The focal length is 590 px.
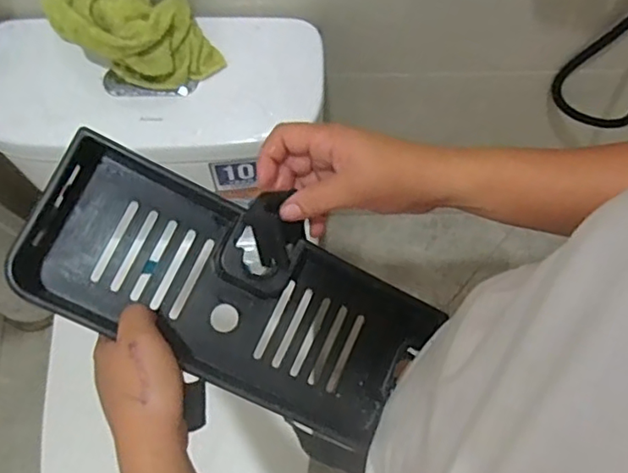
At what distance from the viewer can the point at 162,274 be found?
16.52 inches

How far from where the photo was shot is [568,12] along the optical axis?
0.74 meters

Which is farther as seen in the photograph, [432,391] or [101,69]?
[101,69]

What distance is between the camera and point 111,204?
41.2 cm

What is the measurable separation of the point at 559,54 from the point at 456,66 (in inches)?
5.50

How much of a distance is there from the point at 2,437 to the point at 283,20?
103.1 centimetres

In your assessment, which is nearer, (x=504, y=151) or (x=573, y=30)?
(x=504, y=151)

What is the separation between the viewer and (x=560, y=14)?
2.449ft

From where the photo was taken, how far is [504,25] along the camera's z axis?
30.19 inches

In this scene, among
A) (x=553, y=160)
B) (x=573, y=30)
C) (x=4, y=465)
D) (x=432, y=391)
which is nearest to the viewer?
(x=432, y=391)

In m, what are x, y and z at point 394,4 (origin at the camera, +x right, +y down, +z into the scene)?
(0.101, -0.288, 0.728)

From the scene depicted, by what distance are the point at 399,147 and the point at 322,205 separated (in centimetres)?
6.3

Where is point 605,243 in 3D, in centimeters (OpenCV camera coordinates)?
(11.3, 0.3, 22.9)

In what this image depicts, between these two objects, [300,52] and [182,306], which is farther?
[300,52]

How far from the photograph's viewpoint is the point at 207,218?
0.43 m

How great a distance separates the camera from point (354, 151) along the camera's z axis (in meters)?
0.38

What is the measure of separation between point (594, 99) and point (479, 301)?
66.7 centimetres

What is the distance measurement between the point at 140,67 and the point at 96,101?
0.07 metres

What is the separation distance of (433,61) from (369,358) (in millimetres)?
524

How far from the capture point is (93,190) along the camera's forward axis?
0.41 metres

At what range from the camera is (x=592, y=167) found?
1.239ft

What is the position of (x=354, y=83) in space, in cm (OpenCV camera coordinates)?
(5.8, -22.2, 85.1)

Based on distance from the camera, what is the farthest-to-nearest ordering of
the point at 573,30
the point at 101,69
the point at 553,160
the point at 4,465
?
the point at 4,465 > the point at 573,30 > the point at 101,69 > the point at 553,160
